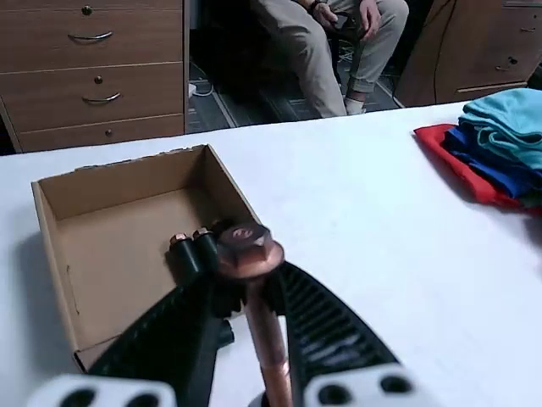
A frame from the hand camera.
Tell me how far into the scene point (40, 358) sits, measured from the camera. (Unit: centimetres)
26.7

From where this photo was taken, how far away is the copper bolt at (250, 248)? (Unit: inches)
4.6

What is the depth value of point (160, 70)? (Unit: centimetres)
110.2

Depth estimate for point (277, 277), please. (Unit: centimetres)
11.8

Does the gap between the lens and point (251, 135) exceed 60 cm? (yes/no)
No

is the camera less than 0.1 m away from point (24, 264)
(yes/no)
No

